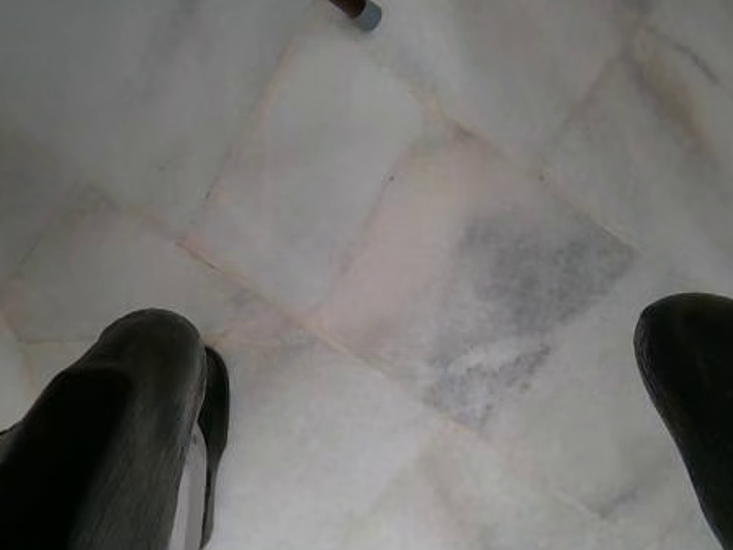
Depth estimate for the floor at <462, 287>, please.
about 66.2 cm
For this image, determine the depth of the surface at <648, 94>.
about 70.3 cm
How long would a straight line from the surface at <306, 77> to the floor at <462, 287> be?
about 25.4 cm
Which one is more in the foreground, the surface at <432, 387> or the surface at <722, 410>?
the surface at <722, 410>
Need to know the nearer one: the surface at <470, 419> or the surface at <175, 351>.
the surface at <175, 351>
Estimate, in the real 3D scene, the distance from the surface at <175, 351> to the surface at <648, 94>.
about 71.6 cm
